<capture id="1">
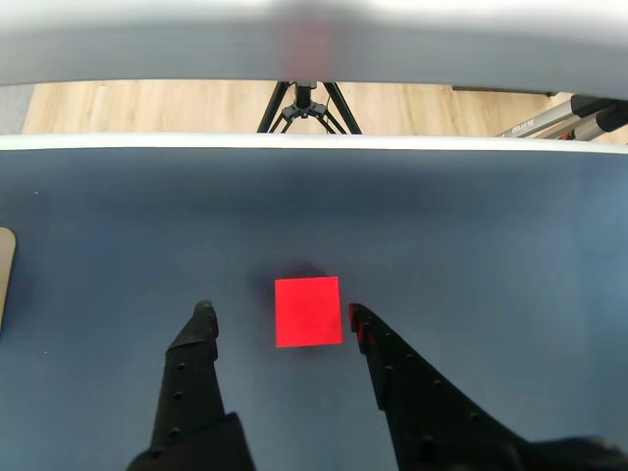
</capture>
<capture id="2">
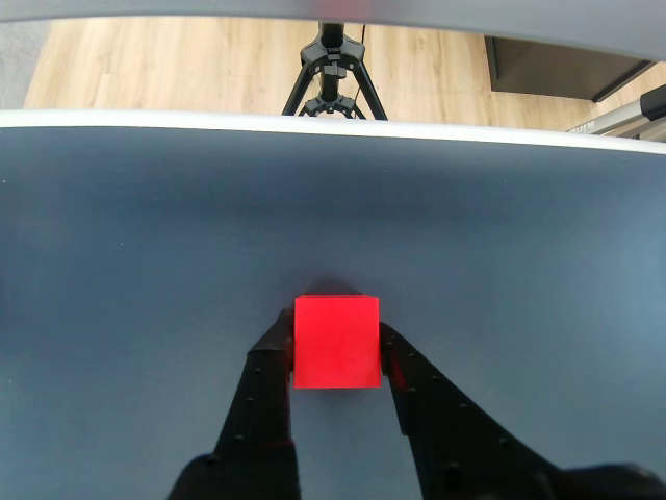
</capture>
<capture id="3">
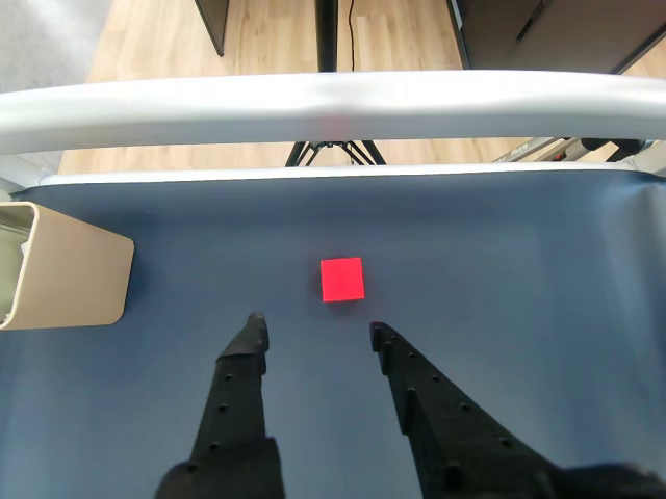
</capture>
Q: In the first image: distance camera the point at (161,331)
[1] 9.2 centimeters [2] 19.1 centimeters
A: 2
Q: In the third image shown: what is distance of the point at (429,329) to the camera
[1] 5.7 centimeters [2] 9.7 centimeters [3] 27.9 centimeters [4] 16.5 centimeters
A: 3
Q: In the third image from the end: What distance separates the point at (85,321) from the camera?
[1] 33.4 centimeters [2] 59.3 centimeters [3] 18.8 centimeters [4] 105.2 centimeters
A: 3
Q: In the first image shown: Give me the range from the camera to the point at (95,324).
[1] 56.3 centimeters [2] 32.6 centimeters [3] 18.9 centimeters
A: 3
